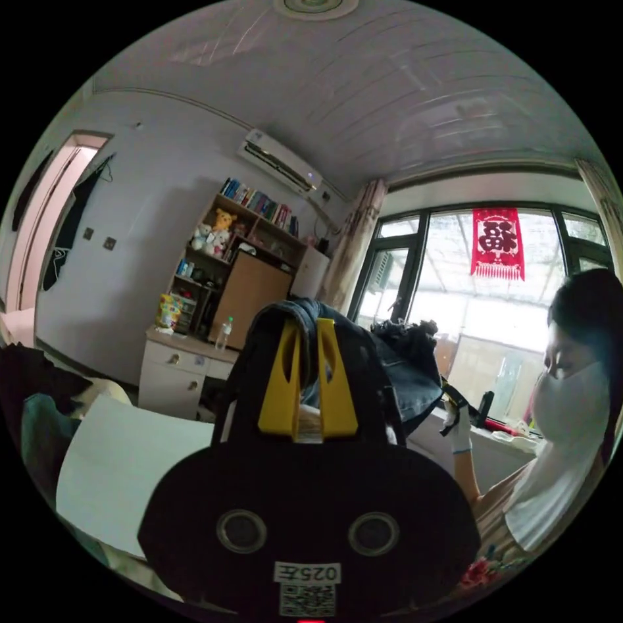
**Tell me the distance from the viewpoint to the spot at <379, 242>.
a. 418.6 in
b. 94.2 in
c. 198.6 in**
b

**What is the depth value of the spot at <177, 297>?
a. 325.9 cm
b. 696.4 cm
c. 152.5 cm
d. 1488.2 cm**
c

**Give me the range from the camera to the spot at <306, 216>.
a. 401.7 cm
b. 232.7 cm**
b

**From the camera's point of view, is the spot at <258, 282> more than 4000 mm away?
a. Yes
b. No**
b

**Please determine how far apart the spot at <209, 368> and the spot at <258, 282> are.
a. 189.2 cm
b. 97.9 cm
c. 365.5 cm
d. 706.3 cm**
b

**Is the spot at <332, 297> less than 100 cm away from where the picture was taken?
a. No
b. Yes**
a

